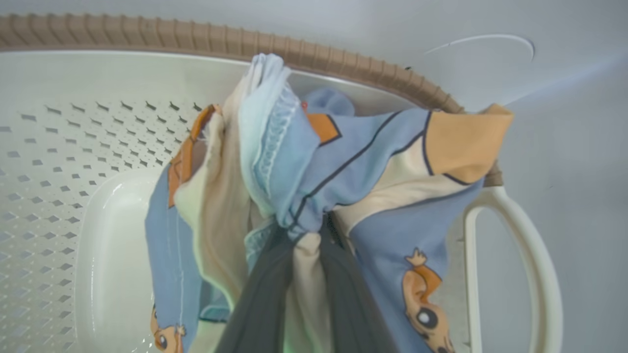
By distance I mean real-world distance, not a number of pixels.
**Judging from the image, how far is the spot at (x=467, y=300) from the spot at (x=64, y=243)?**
27.1cm

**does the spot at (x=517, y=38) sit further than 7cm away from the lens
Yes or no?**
Yes

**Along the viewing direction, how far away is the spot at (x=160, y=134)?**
15.0cm

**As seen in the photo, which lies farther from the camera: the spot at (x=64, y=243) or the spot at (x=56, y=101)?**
The spot at (x=64, y=243)

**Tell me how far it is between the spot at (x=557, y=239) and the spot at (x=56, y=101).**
48.8cm

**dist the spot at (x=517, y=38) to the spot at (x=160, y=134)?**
23.4cm

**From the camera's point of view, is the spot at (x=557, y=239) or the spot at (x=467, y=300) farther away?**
The spot at (x=557, y=239)

